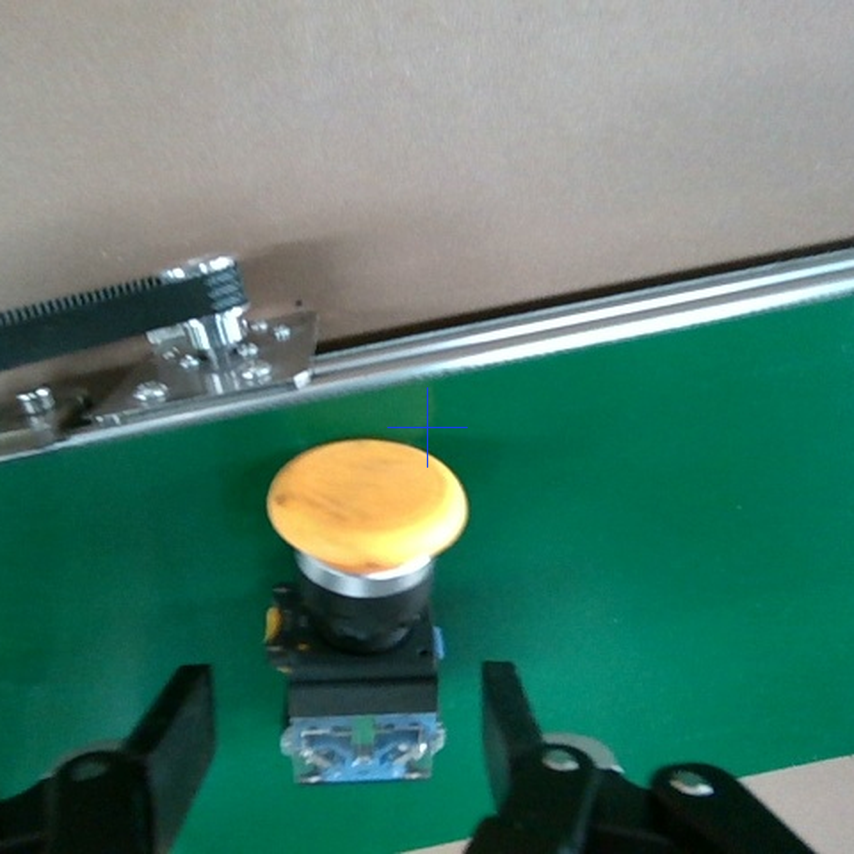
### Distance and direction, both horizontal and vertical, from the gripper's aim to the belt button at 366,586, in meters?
That's 0.005 m right and 0.033 m up.

